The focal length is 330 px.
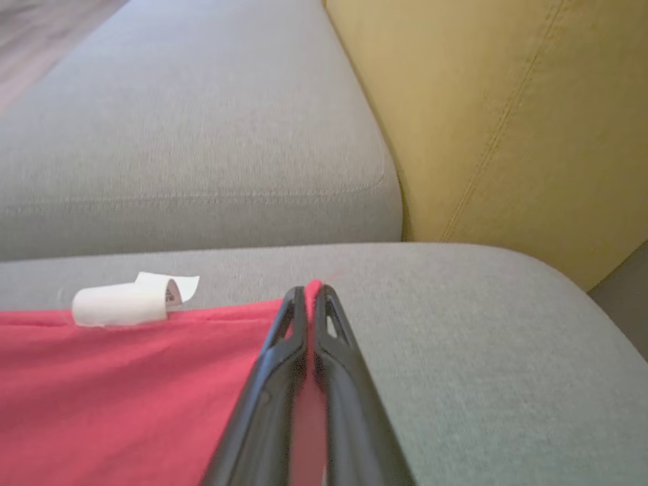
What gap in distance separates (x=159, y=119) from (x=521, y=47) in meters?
0.373

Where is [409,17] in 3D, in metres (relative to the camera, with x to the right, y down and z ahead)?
(0.107, -0.284, 0.440)

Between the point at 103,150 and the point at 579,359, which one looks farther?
the point at 103,150

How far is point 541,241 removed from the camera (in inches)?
15.31

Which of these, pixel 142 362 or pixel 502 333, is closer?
pixel 142 362

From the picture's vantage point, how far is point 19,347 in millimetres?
159

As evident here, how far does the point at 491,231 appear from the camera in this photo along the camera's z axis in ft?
1.240

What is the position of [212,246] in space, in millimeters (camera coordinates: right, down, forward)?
(-122, 4, 360)

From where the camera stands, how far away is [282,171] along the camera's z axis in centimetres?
37.3

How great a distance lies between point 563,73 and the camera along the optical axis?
0.877 feet

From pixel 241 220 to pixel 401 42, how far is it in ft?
1.071

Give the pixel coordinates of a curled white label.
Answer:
(125,301)

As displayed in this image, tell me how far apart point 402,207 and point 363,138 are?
101 mm

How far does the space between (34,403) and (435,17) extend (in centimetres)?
47.2

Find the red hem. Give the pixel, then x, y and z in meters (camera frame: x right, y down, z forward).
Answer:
(77,391), at (-0.119, 0.071, 0.147)

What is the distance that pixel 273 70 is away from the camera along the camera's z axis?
525 millimetres

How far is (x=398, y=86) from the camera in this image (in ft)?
1.532

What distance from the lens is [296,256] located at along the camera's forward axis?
10.87 inches
